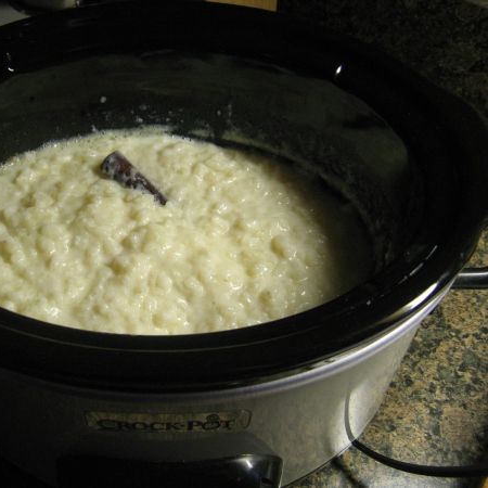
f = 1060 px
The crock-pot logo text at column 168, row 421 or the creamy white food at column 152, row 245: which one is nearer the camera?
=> crock-pot logo text
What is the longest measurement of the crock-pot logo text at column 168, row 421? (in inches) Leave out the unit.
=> 3.0
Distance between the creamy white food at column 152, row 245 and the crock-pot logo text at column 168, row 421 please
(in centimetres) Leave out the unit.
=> 17.6
